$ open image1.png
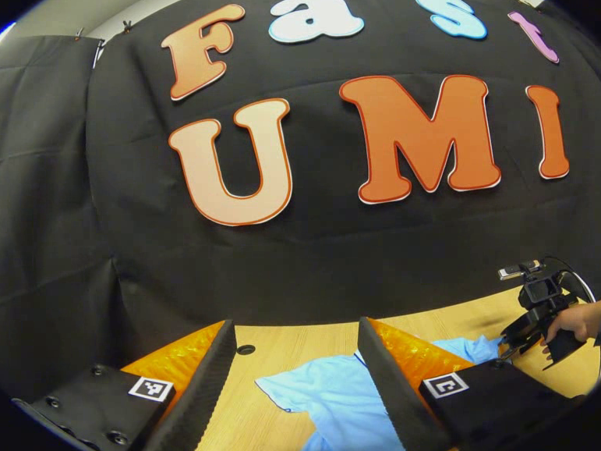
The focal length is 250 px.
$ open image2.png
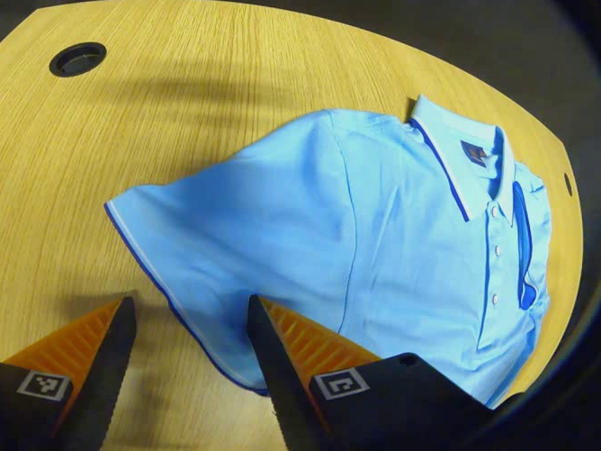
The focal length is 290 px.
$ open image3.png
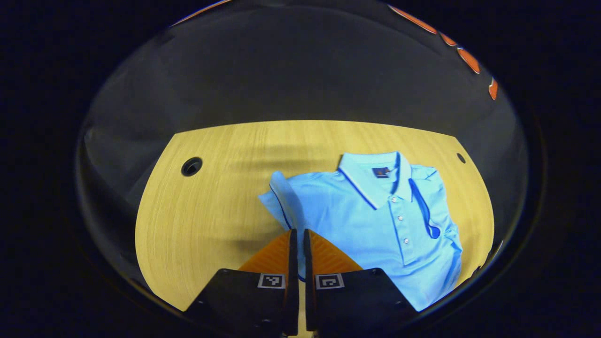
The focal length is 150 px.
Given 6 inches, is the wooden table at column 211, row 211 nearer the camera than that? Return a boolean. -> false
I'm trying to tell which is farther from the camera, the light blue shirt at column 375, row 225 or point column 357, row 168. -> point column 357, row 168
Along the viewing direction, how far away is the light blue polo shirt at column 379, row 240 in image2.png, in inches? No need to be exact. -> 7 inches
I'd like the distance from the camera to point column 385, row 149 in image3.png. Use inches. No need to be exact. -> 12 inches
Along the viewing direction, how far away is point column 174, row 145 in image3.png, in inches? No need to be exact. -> 12 inches
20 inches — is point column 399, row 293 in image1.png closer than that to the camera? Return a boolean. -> false
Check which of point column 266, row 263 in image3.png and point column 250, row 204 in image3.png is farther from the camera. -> point column 250, row 204 in image3.png
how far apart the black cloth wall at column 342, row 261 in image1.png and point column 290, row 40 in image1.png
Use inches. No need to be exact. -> 26 inches
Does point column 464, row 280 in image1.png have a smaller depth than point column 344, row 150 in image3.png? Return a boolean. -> false
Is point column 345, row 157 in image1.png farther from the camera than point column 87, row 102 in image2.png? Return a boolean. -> true
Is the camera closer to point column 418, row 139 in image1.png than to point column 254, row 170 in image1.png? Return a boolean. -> true
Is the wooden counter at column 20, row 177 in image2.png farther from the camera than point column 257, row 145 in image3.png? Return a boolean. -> false
